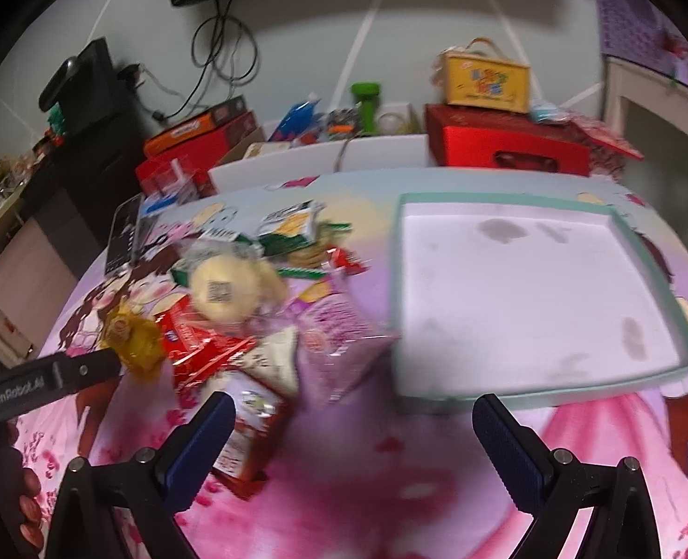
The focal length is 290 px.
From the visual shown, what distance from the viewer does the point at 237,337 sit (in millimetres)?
194

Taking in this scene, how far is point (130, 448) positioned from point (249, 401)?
149 millimetres

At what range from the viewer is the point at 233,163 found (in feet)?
1.566

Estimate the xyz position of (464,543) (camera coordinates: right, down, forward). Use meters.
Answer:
(0.066, 0.142, 0.096)

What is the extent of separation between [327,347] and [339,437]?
0.192 ft

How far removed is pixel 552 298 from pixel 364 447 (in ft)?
0.642

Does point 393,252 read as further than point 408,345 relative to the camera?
Yes

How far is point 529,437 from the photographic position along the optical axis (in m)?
0.064

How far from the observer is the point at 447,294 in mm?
225

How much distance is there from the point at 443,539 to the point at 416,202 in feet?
0.997

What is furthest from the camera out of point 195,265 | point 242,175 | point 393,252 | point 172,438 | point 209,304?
point 242,175

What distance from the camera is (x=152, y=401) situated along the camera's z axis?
0.640 ft

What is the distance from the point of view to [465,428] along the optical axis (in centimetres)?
14.8

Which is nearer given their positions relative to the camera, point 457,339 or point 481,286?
point 457,339

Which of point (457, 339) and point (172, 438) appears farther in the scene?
point (457, 339)

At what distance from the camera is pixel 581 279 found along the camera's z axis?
0.675ft

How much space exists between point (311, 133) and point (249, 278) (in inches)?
20.87

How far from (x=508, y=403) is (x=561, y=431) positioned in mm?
50

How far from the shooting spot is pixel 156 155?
58.1 centimetres

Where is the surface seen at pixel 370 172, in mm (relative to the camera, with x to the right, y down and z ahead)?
(40, -166, 422)

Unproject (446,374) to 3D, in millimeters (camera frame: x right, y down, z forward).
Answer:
(69, 63, 177)

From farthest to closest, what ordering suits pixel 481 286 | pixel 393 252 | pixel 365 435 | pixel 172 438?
pixel 393 252 > pixel 481 286 > pixel 365 435 > pixel 172 438

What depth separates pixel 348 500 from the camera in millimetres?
129
